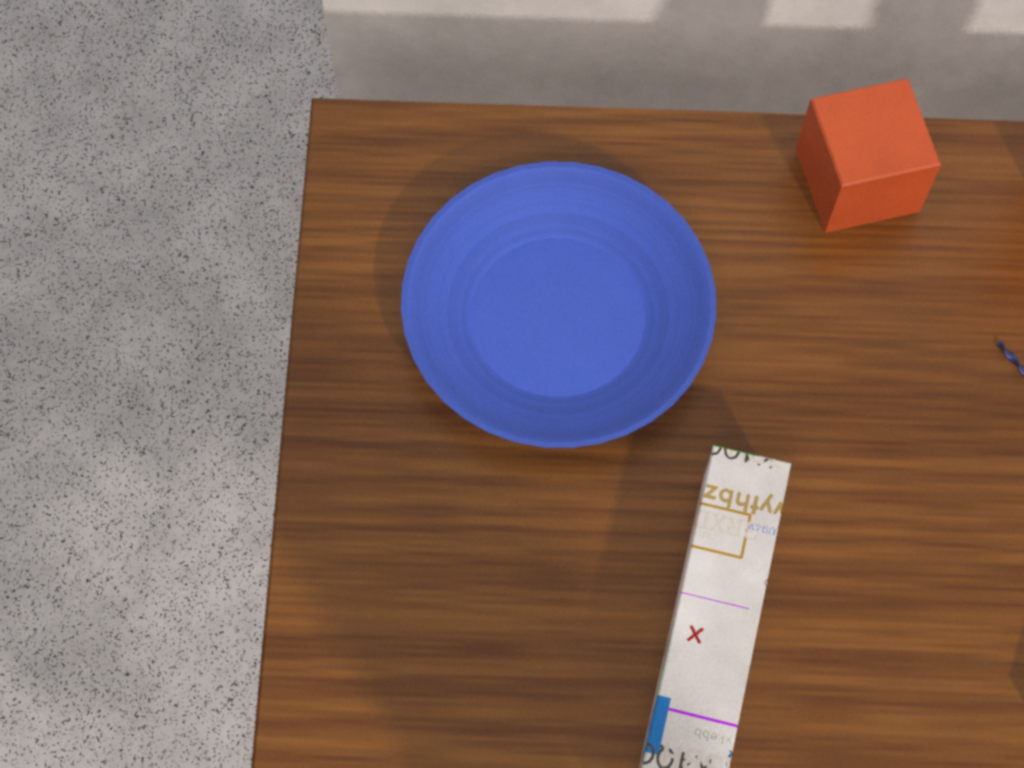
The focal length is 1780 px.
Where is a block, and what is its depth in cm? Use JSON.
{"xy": [867, 155], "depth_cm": 91.7}
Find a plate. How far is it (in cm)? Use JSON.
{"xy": [558, 304], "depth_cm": 93.9}
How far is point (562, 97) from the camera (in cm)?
120.3
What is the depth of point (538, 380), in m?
0.923
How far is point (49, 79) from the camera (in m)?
1.908
